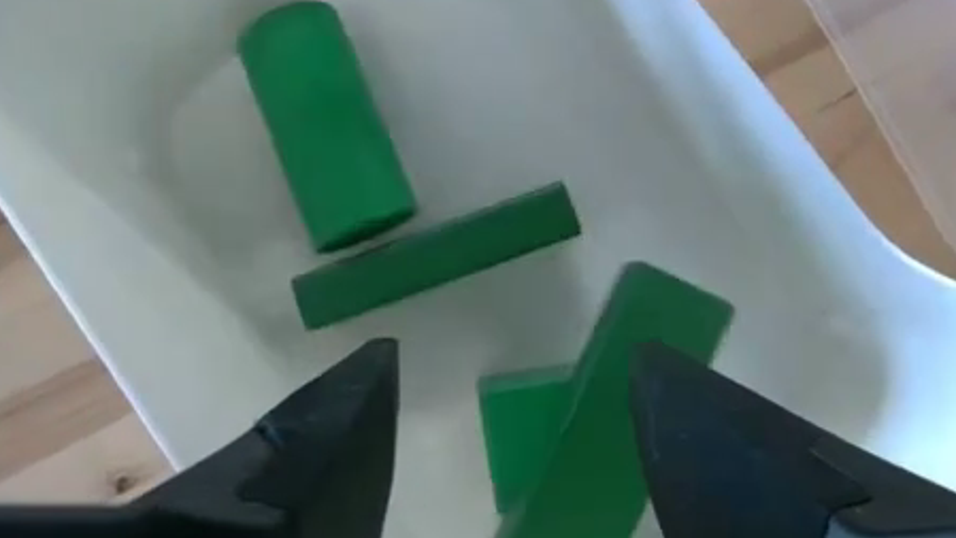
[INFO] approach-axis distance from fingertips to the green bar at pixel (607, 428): 0.028 m
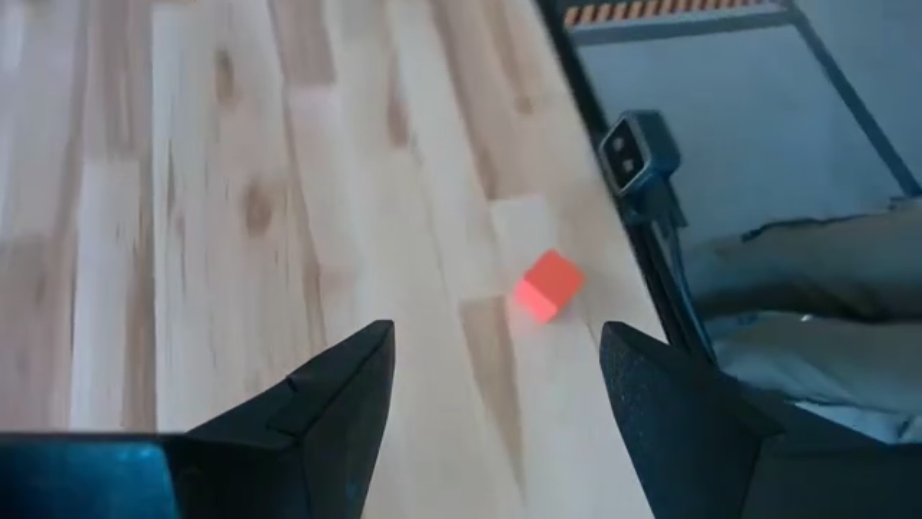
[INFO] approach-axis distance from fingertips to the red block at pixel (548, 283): 0.166 m
